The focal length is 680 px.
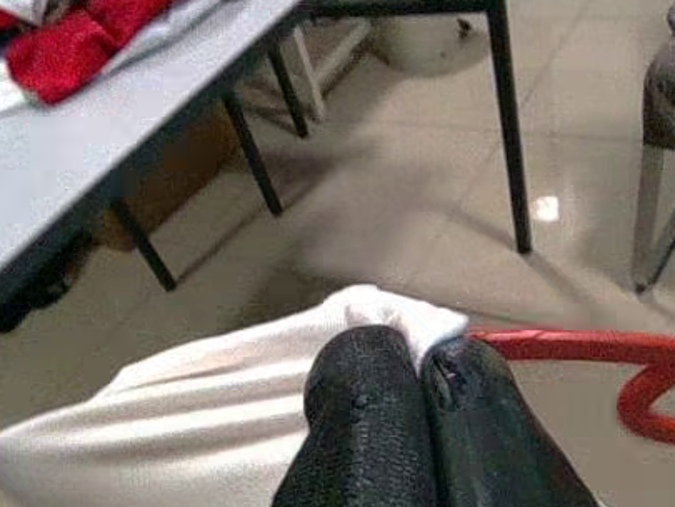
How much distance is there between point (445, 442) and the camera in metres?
0.068

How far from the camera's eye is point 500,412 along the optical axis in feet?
0.229

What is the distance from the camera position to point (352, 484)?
0.059 meters

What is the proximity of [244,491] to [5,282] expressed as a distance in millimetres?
275

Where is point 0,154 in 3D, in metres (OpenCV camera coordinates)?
(-0.224, -0.065, 0.458)

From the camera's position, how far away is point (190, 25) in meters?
0.537

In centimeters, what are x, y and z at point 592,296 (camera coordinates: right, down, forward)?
(44.5, 7.6, 115.6)

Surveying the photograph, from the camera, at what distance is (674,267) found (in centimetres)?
115.6

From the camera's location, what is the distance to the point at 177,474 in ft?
0.450

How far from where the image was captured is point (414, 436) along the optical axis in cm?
6.6

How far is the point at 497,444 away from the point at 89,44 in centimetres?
50.9

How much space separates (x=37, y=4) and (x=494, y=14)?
66.2 cm

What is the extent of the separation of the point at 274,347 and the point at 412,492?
0.235 ft

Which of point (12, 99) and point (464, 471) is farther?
point (12, 99)

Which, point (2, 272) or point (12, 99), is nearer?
point (2, 272)

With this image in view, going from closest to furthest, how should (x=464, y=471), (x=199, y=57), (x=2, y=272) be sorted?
1. (x=464, y=471)
2. (x=2, y=272)
3. (x=199, y=57)

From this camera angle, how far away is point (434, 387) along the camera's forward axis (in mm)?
78

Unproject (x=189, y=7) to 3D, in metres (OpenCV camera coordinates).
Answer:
(-0.113, -0.187, 0.532)

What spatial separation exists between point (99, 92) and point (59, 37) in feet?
0.238

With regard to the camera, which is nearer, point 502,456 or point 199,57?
point 502,456

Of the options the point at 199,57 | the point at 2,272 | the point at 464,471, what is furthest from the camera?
the point at 199,57

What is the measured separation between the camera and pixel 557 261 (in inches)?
48.69

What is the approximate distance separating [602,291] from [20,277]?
3.338 feet
